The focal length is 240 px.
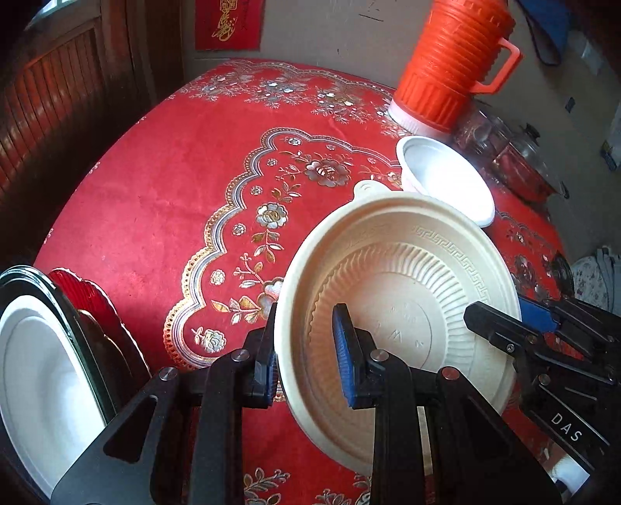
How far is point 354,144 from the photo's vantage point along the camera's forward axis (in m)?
0.27

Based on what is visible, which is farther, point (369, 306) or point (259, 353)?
point (369, 306)

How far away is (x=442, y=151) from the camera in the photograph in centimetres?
24.1

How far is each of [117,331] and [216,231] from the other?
11.3 centimetres

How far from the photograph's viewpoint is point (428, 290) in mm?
143

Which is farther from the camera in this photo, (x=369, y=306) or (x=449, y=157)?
(x=449, y=157)

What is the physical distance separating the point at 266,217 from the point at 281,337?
0.14m

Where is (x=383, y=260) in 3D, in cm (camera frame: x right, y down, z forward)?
(4.5, 0.4, 13.8)

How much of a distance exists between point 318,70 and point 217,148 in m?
0.34

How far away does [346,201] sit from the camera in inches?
8.77

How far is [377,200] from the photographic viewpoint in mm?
114

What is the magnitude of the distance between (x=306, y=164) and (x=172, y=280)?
0.561 ft

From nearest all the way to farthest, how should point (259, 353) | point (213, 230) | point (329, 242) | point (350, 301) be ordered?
point (259, 353), point (329, 242), point (350, 301), point (213, 230)

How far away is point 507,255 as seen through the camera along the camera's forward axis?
0.771ft

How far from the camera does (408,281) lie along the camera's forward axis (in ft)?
0.47

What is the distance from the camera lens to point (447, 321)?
135mm

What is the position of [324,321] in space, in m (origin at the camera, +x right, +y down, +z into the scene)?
(0.008, 0.035, 0.120)

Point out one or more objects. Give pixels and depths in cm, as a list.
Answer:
- counter (155, 217): 18.3 cm
